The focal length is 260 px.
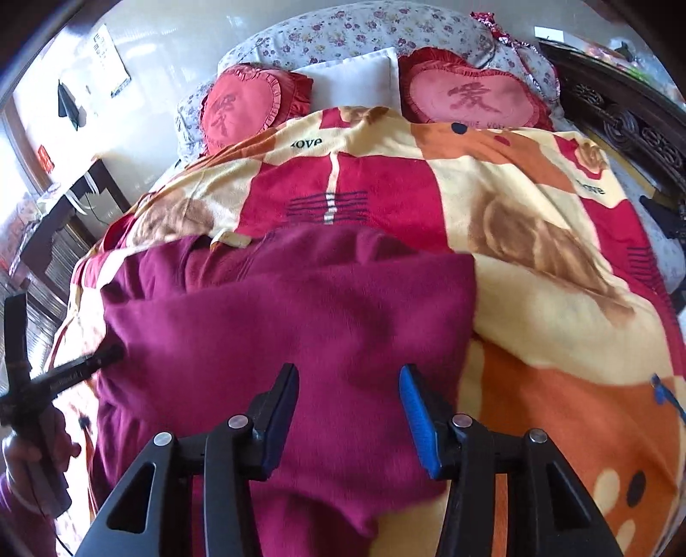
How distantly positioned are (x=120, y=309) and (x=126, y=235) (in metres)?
0.275

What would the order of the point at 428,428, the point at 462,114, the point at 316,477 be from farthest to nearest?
1. the point at 462,114
2. the point at 316,477
3. the point at 428,428

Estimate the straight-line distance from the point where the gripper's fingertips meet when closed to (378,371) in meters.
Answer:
0.017

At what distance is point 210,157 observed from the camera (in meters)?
0.470

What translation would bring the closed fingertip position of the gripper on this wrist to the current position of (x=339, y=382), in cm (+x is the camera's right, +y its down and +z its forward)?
(-0.4, 0.6, 0.8)

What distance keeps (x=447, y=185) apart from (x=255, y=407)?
0.291m

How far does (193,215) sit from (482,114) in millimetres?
644

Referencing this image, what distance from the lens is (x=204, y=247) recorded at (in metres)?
0.249

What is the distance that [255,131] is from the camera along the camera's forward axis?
511 mm

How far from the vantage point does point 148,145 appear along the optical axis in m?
0.981

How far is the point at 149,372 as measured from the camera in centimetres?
19.4

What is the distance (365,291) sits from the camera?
0.501 feet

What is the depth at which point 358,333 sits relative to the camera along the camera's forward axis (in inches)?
5.70

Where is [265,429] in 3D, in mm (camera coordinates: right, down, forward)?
(-26, 41, 76)

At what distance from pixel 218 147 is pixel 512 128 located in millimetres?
748

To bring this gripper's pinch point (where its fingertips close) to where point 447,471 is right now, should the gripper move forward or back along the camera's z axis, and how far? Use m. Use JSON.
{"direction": "back", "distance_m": 0.070}

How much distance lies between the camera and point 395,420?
0.406ft

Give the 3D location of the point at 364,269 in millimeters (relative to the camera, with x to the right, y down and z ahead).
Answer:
(12, -21, 158)

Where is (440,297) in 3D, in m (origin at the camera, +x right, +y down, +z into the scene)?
(0.053, -0.004, 0.139)

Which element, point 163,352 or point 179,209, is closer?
point 163,352

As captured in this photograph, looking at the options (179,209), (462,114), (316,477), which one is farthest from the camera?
(462,114)

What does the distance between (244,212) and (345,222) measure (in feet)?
0.508

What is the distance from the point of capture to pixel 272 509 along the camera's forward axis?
0.125m

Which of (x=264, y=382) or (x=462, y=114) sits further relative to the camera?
(x=462, y=114)

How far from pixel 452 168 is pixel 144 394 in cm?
42.7

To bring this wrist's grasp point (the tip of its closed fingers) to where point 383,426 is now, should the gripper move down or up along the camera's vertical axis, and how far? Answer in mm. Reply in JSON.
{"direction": "down", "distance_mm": 26}

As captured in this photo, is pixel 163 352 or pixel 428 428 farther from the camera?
pixel 163 352
